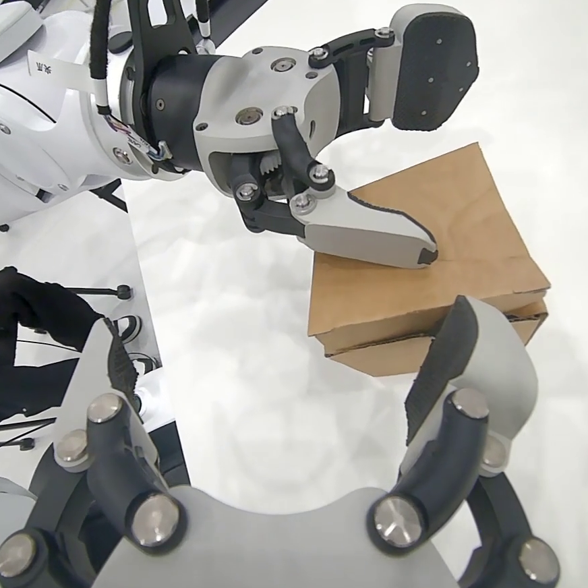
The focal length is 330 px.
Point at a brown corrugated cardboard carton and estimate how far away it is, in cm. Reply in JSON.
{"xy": [377, 317], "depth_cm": 13.3}
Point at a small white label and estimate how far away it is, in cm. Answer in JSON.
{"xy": [68, 75], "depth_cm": 15.8}
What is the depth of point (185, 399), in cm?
27.9
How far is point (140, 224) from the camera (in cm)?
38.0
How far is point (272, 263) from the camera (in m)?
0.279
